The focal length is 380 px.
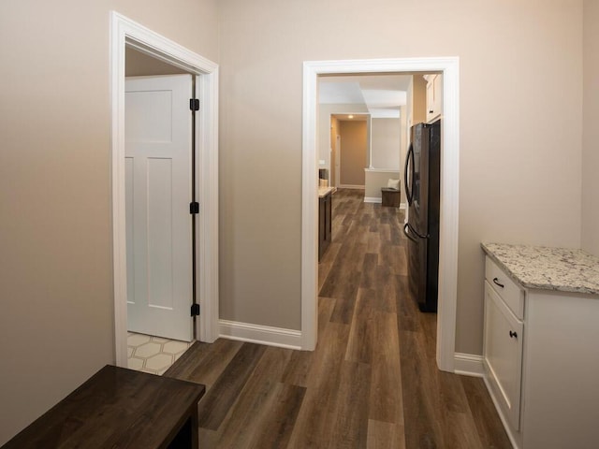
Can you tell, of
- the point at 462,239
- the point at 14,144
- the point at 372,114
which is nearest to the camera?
the point at 14,144

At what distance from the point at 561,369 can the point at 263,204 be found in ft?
6.35

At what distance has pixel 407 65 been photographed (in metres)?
2.38

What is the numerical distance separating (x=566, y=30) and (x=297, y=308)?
238 centimetres

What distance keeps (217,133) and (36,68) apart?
1.42 meters

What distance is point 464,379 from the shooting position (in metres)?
2.39

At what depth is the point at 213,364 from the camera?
2549 mm

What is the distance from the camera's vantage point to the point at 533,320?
1.67 metres

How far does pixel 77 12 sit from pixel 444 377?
2695 millimetres

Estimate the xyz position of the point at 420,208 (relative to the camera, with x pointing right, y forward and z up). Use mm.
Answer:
(1046, 3279, 141)

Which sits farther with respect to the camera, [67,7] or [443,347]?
[443,347]

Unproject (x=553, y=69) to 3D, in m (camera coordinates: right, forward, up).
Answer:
(1.46, 2.19, 0.89)

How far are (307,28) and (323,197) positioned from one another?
2846 millimetres

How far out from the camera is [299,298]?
2.74 m

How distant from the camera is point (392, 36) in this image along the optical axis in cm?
240

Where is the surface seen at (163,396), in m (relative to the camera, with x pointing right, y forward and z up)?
(-0.51, 1.43, -0.65)

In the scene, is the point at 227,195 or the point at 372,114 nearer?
the point at 227,195

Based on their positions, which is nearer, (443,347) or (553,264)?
(553,264)

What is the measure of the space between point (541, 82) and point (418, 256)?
1.72 meters

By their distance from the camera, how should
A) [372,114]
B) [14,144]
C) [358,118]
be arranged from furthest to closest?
1. [358,118]
2. [372,114]
3. [14,144]

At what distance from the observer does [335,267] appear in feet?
15.9

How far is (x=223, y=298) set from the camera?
2.90 m

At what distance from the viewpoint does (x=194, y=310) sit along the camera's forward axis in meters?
2.82
